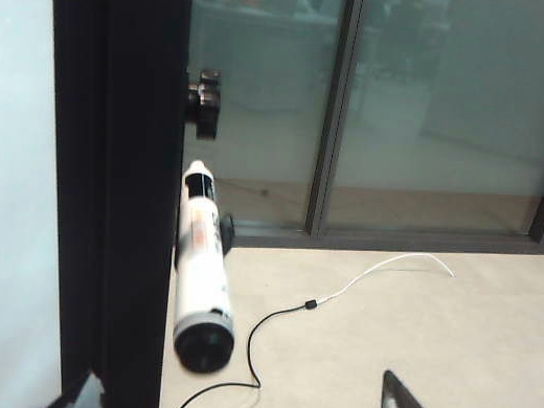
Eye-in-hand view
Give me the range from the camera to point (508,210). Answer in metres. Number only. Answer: 2.088
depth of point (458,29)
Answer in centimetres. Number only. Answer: 166.4
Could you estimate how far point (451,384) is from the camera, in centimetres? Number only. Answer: 136.4
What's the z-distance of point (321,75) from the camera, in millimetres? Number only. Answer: 1683
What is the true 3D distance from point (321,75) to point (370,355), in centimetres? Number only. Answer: 95.1
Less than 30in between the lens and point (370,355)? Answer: No
